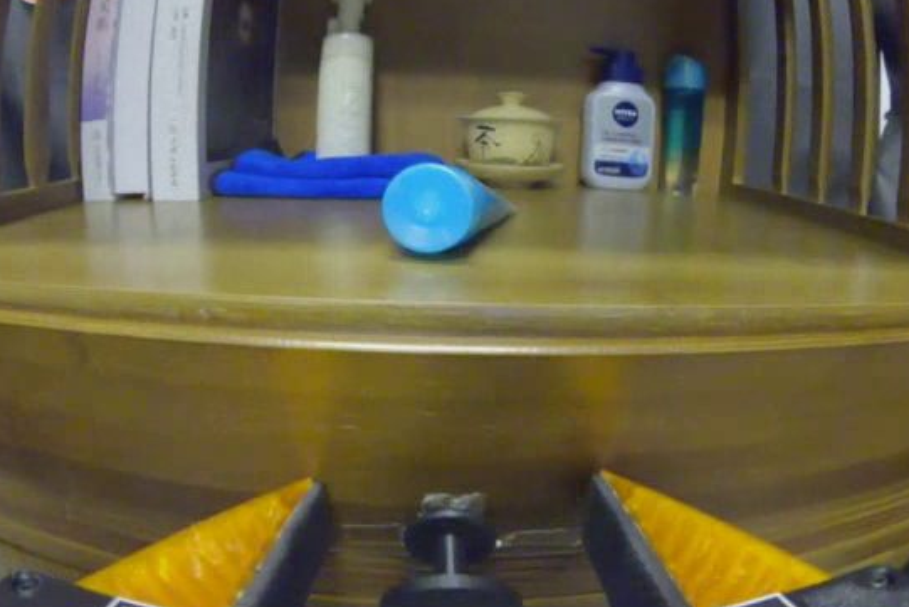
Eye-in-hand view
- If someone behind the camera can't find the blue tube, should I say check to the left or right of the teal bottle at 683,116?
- Left.
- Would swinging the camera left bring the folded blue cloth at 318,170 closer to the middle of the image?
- Yes.
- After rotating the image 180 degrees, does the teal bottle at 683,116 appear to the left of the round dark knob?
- Yes.
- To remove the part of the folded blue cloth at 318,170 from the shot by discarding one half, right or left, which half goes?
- Left.
